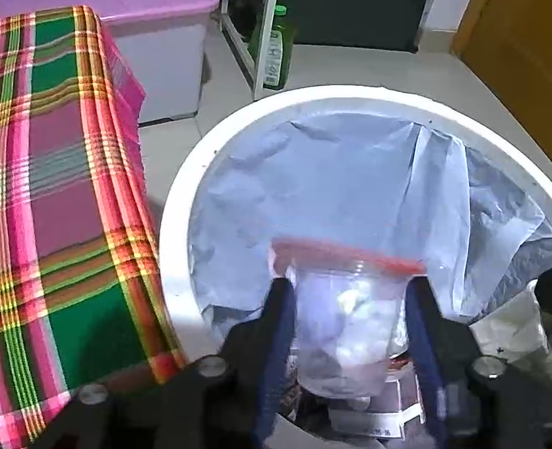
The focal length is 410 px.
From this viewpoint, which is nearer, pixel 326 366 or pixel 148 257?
pixel 326 366

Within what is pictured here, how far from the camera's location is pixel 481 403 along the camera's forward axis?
0.07 m

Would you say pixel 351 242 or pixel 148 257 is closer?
pixel 148 257

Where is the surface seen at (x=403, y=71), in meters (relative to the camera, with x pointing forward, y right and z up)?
(1.262, 0.426, 0.519)

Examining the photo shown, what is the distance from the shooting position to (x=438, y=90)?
1.22 metres

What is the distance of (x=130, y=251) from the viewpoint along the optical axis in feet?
0.57

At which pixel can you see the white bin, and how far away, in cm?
[176,206], 18.0 cm

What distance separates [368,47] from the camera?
1.32 m

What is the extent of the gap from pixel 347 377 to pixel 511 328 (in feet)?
0.42

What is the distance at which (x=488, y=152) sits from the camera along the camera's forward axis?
0.817 feet

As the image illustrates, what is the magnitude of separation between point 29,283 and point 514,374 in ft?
0.60

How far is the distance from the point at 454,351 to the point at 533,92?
1.37 metres

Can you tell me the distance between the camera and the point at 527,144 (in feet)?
3.67

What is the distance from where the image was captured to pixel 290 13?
1.16m

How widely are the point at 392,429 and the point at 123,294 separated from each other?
14.7 centimetres

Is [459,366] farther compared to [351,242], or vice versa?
[351,242]

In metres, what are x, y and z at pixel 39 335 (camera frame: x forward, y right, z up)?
(0.146, -0.101, -0.048)

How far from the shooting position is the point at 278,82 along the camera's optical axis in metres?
1.07
